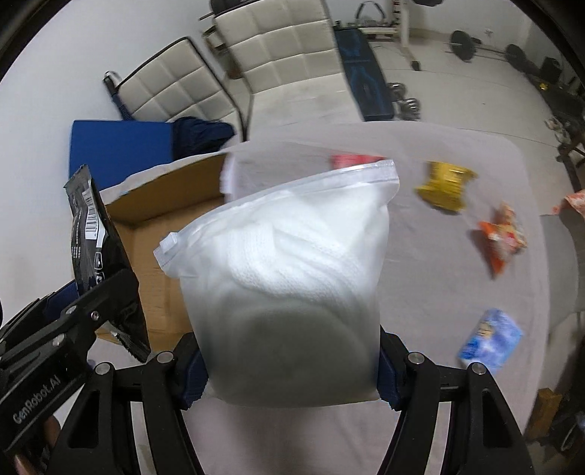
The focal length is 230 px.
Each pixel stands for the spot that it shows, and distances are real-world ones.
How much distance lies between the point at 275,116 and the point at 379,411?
893 mm

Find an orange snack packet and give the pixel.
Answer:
[502, 239]

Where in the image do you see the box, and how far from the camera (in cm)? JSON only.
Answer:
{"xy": [156, 235], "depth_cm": 40.0}

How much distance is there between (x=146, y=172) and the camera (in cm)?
46.0

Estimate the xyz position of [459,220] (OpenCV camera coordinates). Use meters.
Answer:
(0.239, -0.027, 0.269)

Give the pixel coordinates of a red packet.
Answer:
[356,160]

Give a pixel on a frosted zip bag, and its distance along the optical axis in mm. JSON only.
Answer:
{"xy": [284, 280], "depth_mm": 79}

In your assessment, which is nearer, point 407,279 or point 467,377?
point 467,377

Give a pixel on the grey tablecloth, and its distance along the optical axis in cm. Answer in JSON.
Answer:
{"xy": [423, 258], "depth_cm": 27.6}

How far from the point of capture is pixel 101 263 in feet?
0.38

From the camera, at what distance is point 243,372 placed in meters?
0.08

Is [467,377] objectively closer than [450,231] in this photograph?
Yes

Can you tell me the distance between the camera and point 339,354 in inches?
3.10

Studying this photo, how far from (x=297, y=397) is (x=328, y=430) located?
0.27 meters

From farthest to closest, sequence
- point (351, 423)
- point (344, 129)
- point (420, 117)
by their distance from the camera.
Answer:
point (420, 117)
point (344, 129)
point (351, 423)

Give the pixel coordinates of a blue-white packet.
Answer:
(491, 339)

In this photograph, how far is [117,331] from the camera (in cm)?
12.5

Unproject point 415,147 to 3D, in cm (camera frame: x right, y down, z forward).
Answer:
(19.2, -14.2, 30.6)

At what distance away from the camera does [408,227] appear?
289mm

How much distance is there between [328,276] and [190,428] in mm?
453

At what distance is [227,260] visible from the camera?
0.282 feet

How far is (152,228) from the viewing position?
0.41 meters

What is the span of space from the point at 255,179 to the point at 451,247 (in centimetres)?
31.7
